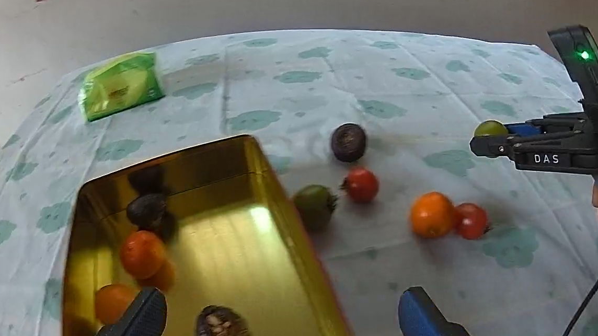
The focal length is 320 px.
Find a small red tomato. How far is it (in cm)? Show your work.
Pixel: (361, 183)
Endpoints: (346, 176), (375, 195)
Size in pixels = √((375 − 346)² + (195 − 176)²) = 35 px
Real size ≈ 3.1 cm
Depth = focal length × real size ÷ size in pixels = 320 × 3.1 ÷ 35 = 28.3 cm
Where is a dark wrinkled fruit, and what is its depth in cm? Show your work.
Pixel: (350, 138)
Endpoints: (330, 142), (366, 142)
Size in pixels = 366 − 330 = 36 px
Real size ≈ 3.7 cm
Depth = focal length × real size ÷ size in pixels = 320 × 3.7 ÷ 36 = 32.9 cm
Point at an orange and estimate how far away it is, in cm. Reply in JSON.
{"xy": [431, 213], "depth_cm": 23.4}
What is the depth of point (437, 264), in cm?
23.9
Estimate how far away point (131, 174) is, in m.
0.271
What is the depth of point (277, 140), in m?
0.357
